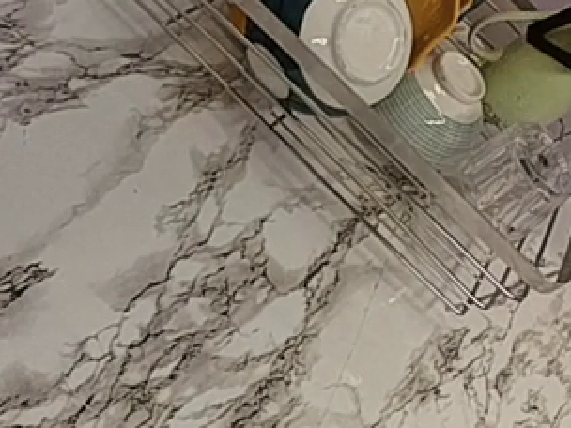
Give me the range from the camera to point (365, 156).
50.7 cm
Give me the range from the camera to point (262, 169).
45.0 cm
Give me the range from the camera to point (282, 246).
42.7 cm
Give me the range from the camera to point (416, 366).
43.1 cm
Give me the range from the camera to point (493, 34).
52.9 cm
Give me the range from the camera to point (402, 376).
42.3 cm
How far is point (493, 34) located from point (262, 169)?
25.1 cm
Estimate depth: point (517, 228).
54.9 cm
